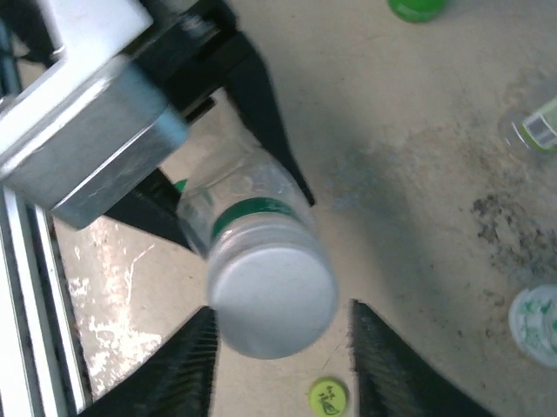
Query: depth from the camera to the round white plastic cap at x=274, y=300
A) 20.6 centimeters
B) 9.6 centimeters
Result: B
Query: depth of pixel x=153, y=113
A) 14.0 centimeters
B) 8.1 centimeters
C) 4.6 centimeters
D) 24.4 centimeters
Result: B
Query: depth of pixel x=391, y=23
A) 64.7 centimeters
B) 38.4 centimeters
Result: B
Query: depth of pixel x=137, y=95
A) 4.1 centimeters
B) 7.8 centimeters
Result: B
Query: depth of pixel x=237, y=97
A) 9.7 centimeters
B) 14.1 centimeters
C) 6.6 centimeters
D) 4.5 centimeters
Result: B
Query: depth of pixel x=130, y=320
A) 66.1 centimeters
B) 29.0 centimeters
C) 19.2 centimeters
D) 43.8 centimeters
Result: B
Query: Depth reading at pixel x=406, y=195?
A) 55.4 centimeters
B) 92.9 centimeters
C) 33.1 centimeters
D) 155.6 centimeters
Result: C
